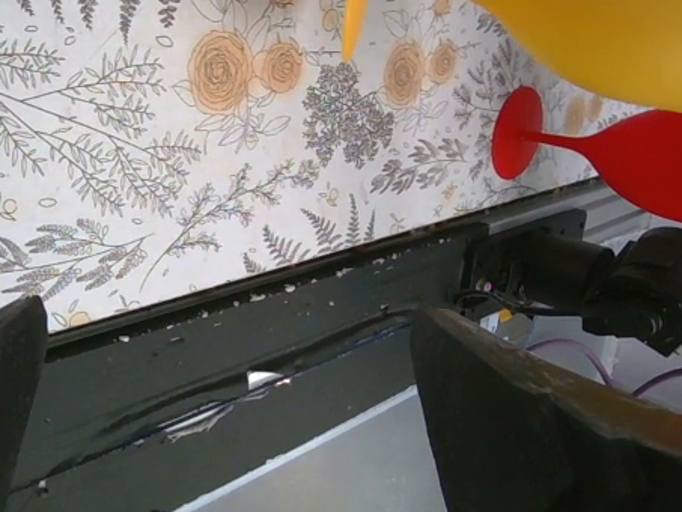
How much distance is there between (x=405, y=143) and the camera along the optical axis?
43.9 centimetres

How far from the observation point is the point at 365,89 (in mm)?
393

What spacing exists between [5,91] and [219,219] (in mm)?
129

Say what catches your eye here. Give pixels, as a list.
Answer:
- yellow wine glass [652, 6]

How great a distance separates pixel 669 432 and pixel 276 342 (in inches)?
12.88

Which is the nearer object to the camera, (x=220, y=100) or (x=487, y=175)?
(x=220, y=100)

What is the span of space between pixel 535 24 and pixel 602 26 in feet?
0.08

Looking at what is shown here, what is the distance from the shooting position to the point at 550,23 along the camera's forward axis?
0.26 meters

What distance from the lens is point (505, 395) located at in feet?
0.34

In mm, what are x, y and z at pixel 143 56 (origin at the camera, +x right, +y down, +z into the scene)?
(-88, -89, 277)

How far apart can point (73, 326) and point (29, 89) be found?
0.11 m

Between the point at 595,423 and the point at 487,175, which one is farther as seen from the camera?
the point at 487,175

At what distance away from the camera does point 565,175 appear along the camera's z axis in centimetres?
63.9

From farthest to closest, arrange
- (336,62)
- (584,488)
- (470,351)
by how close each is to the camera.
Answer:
(336,62)
(470,351)
(584,488)

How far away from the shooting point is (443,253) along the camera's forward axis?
20.16 inches

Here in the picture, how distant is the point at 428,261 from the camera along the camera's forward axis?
1.641 feet

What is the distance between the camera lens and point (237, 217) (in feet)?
1.13

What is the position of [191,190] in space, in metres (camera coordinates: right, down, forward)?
(-0.075, -0.033, 0.318)
